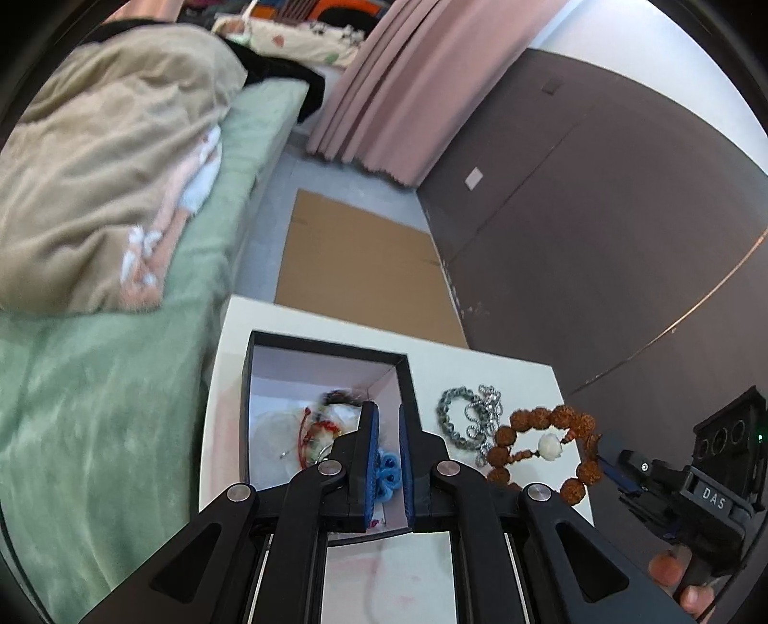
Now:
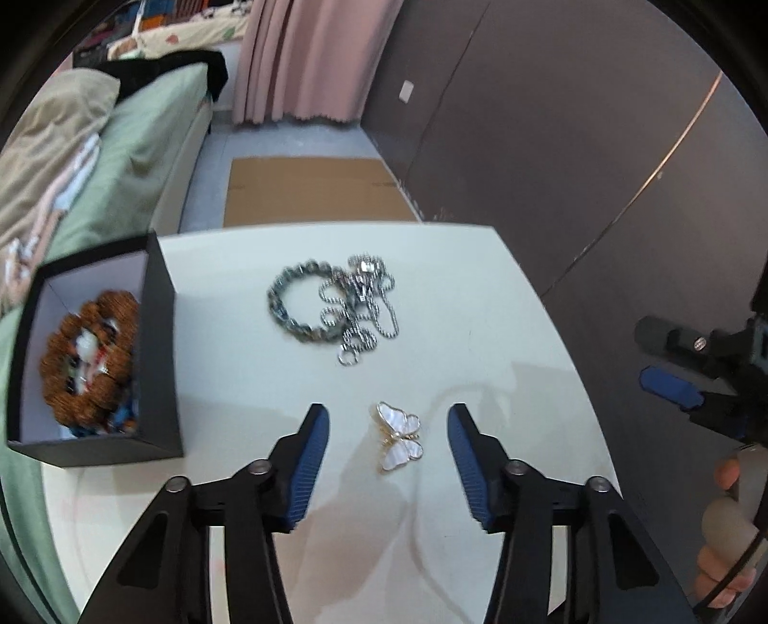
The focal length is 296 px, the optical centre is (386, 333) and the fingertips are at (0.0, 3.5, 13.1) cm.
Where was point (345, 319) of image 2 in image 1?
[483, 436]
